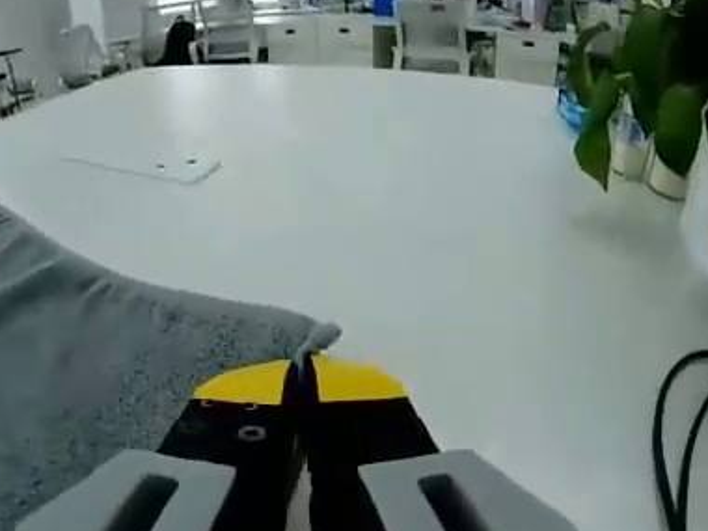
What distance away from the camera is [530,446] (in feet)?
0.515

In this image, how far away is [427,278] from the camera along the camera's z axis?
0.826ft

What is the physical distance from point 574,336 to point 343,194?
8.59 inches

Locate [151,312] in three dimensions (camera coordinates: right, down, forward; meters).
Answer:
(-0.114, 0.031, 0.207)

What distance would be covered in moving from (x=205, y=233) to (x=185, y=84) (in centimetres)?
60.6

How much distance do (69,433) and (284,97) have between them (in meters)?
0.584

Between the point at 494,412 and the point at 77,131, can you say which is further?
the point at 77,131

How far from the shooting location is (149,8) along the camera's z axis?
2.247 m

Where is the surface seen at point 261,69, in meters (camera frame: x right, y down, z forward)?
(-0.207, -0.451, 0.816)

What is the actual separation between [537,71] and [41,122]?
242.0 centimetres

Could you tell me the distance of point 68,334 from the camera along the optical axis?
18.7 cm

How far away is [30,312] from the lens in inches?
7.56

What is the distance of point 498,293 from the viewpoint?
0.784 ft

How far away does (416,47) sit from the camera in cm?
219.3

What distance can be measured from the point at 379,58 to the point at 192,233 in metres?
2.449

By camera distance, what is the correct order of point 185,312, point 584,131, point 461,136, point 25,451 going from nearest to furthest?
point 25,451 → point 185,312 → point 584,131 → point 461,136

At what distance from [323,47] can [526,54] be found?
4.380 feet

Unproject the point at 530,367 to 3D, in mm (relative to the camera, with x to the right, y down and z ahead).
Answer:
(95, 58, 193)

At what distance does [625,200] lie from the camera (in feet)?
1.077

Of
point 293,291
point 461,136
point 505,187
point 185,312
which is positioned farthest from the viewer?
point 461,136

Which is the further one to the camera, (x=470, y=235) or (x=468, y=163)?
(x=468, y=163)

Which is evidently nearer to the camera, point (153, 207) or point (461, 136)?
point (153, 207)

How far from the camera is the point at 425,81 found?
2.291 feet
